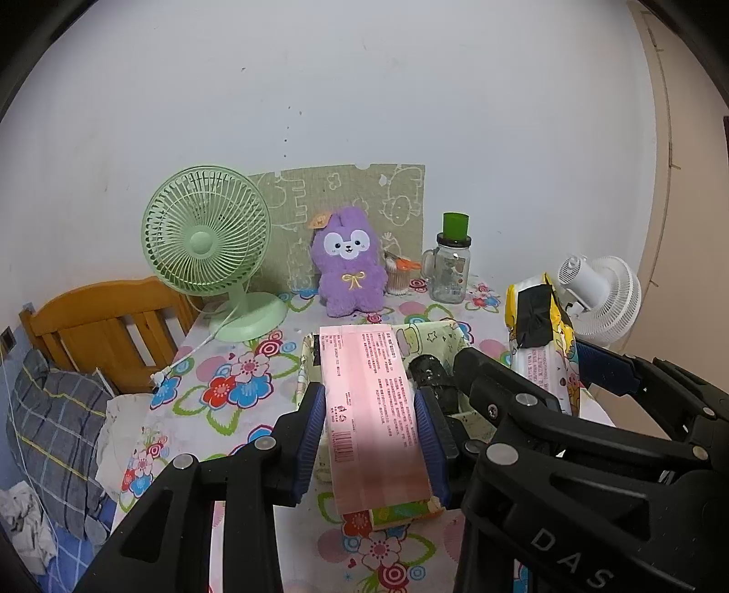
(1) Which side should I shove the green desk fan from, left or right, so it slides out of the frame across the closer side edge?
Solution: right
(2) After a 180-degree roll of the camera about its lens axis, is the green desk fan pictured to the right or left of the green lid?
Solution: right
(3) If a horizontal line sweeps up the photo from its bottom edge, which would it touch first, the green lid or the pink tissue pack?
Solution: the pink tissue pack
